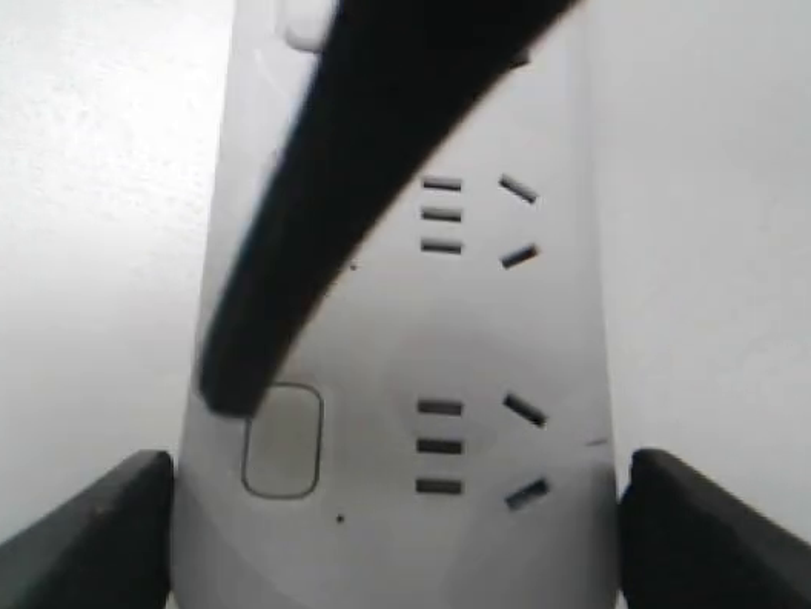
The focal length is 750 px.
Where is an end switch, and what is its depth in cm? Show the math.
Position in the image: (280, 443)
Edges: (278, 499), (286, 383)
Apparent size = sqrt((286 - 278)^2 + (499 - 383)^2) = 116 px
Physical size: about 1.7 cm
Distance = focal length * physical size / apparent size = 750 * 1.7 / 116 = 11.0 cm
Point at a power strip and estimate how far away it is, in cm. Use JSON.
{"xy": [400, 554], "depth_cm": 11.1}
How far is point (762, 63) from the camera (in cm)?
19.6
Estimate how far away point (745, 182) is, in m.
0.184
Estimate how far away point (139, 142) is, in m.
0.166
